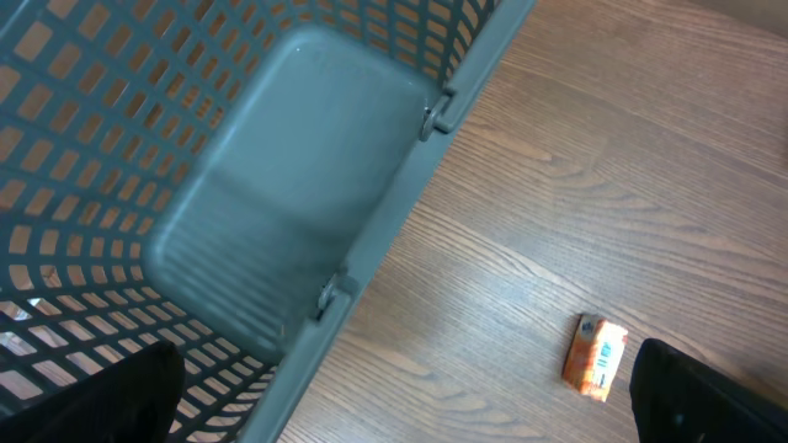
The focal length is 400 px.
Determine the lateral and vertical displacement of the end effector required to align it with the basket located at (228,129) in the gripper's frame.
Left: 0.199 metres; down: 0.036 metres.
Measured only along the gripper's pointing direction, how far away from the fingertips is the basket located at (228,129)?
0.400 metres.
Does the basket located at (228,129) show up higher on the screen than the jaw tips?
Yes.
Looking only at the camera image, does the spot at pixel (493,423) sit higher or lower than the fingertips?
Lower.
